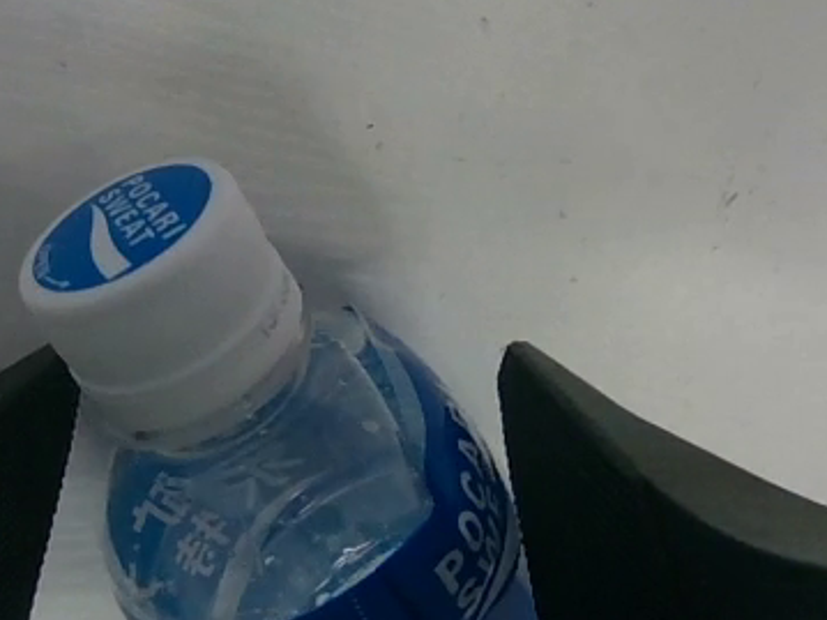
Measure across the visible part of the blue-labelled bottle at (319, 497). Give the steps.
Physical span ~ 5.7 cm
Endpoints: (108, 563), (485, 446)
Apparent span = sqrt((485 - 108)**2 + (563 - 446)**2) = 395 px
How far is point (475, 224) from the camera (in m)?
0.166
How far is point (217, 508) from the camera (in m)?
0.119
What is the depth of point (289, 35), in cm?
13.8
